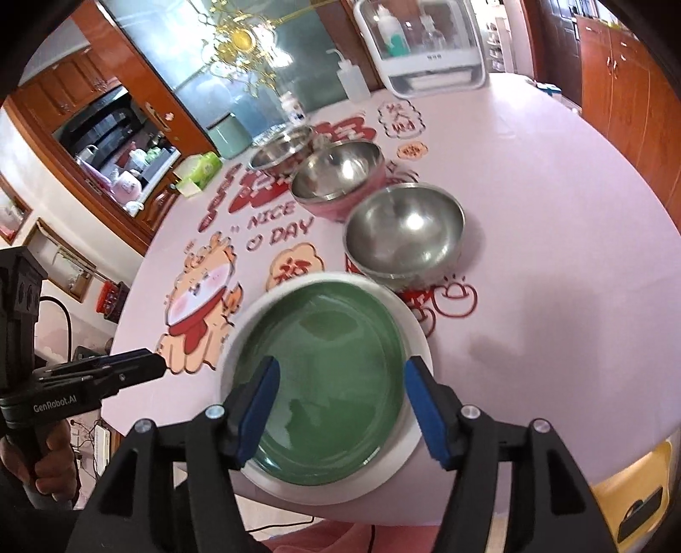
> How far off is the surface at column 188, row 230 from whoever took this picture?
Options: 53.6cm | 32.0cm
53.6cm
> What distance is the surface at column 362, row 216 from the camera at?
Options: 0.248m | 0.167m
0.248m
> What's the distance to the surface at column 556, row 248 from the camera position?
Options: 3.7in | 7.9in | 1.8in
7.9in
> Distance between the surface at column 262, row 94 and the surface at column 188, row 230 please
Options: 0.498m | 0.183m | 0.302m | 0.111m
0.498m
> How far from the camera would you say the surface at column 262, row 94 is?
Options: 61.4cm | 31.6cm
61.4cm
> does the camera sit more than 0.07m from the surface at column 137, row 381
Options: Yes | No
Yes
